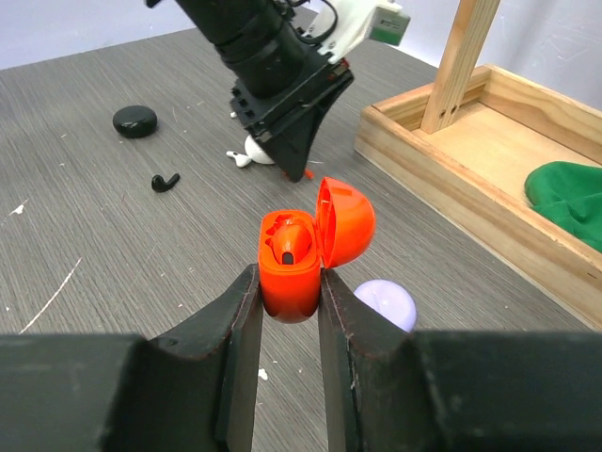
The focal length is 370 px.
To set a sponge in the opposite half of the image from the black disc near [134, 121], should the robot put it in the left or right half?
right
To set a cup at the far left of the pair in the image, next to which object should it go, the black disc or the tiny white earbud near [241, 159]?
the black disc
